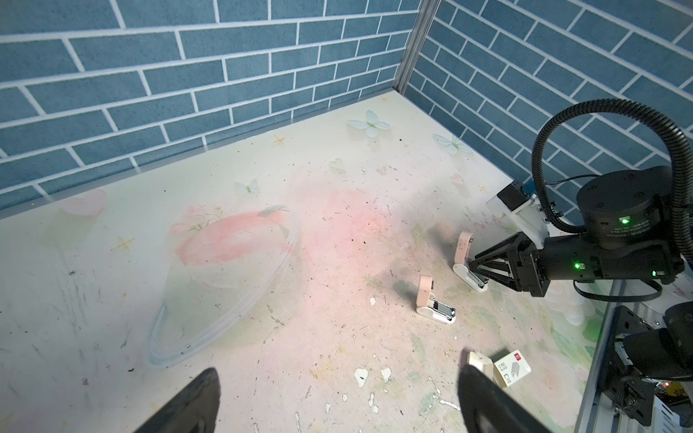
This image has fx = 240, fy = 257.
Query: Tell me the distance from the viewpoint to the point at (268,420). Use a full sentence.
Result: The camera sees the point at (268,420) at a depth of 27.5 centimeters.
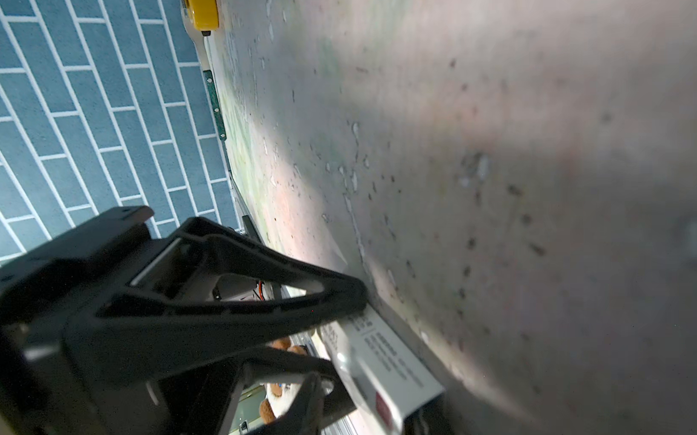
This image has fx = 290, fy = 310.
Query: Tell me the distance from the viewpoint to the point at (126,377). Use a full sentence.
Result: The camera sees the point at (126,377) at a depth of 7.5 centimeters.
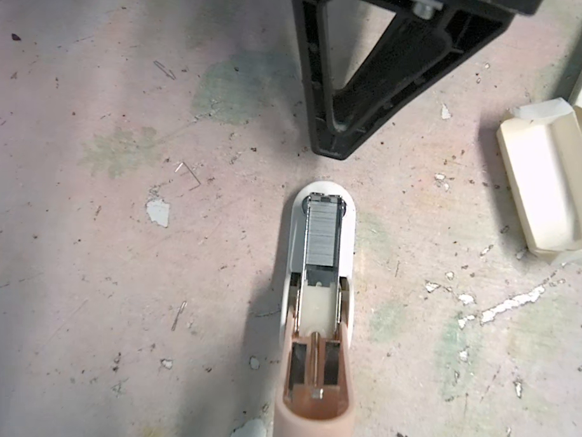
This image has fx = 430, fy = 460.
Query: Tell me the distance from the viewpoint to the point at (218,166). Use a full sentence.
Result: The camera sees the point at (218,166) at a depth of 19.5 centimeters.
